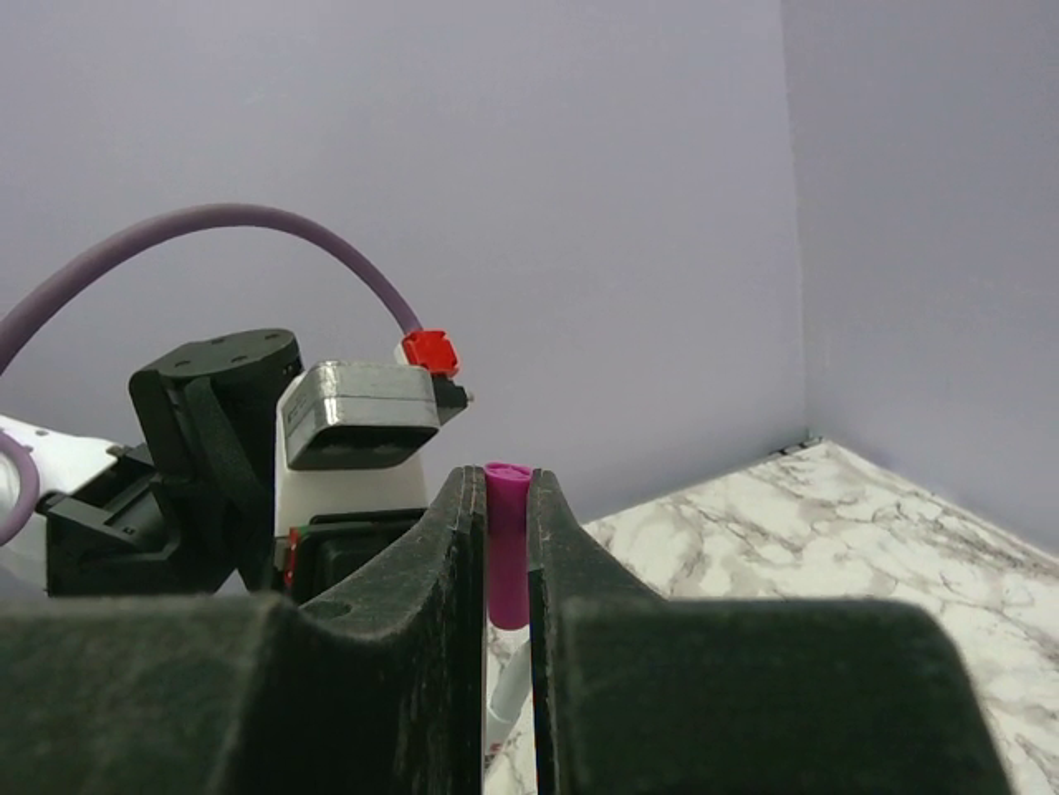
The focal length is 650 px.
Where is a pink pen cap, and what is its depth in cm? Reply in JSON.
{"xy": [505, 479], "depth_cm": 13.7}
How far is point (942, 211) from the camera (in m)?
0.591
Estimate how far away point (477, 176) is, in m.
0.651
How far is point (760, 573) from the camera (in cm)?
62.6
